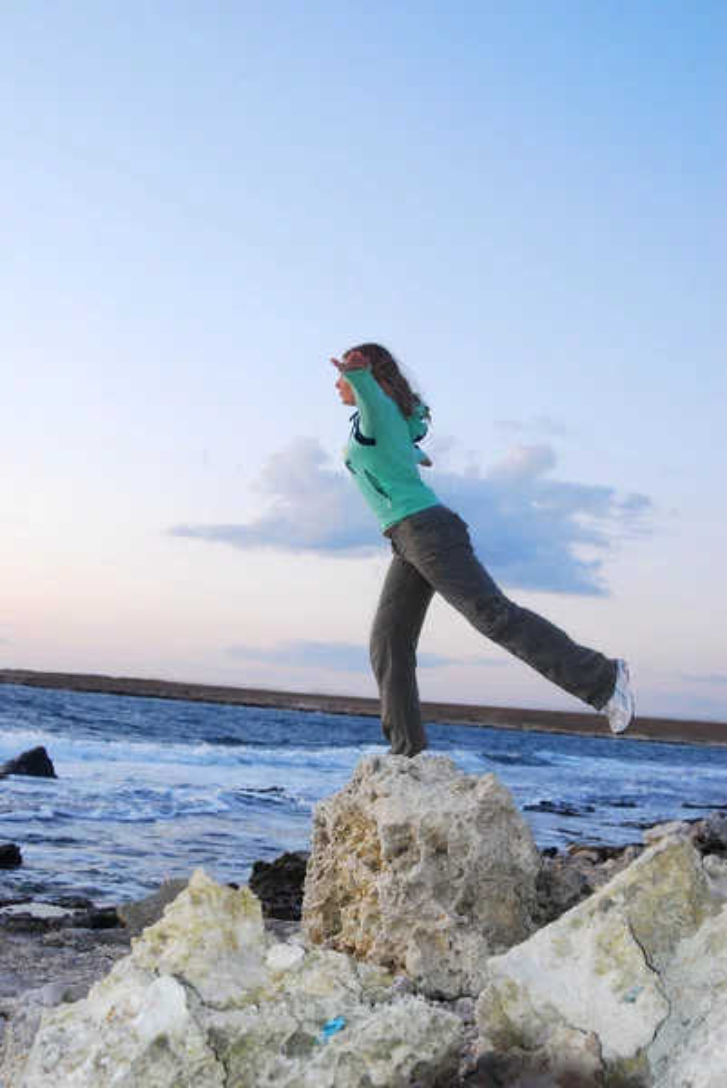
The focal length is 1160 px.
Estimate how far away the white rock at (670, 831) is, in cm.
569.9
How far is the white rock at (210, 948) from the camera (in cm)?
252.7
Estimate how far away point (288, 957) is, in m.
2.520
